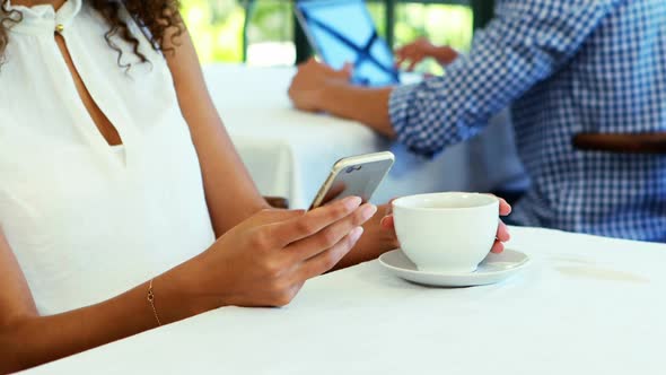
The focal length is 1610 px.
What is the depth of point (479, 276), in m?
1.575
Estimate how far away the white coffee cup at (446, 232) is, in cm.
156.6
